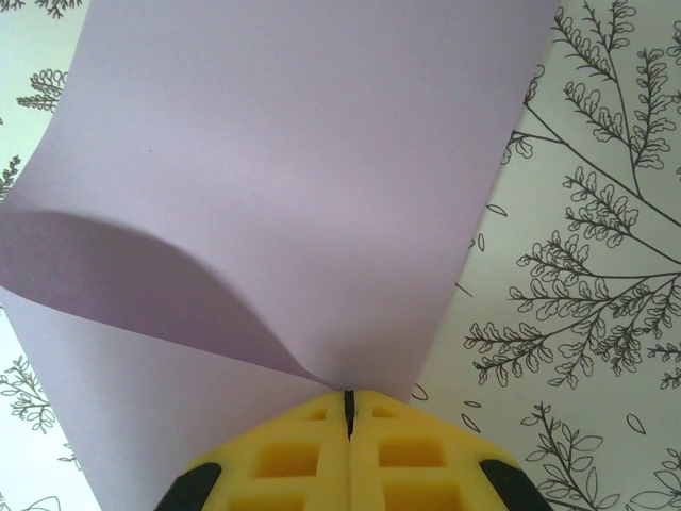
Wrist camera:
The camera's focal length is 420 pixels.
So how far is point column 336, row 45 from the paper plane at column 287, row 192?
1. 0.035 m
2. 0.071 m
1
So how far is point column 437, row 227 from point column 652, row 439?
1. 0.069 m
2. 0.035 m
1
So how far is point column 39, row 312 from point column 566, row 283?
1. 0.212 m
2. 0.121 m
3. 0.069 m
2
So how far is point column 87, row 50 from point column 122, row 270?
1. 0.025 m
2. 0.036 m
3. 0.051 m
3
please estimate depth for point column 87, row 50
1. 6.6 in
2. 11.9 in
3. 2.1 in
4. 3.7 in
4
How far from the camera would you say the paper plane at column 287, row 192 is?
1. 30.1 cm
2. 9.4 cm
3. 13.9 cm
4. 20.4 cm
2
